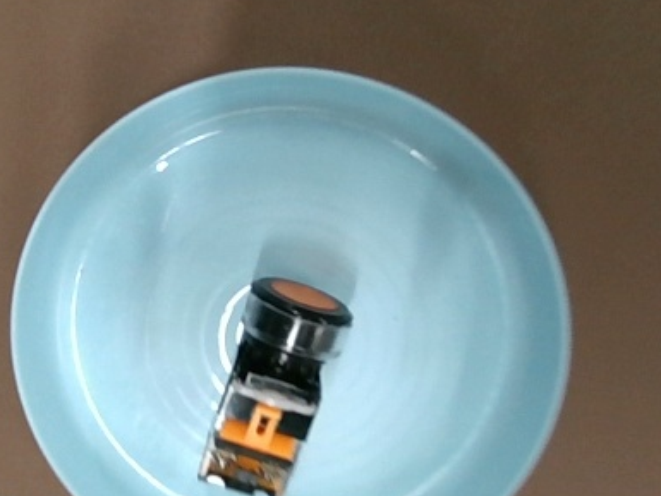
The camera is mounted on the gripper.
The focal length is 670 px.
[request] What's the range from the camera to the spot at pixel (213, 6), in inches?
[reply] ~8.5 inches.
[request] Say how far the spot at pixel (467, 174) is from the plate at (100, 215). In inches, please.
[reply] ~4.8 inches.
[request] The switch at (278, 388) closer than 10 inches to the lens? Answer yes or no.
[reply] Yes.
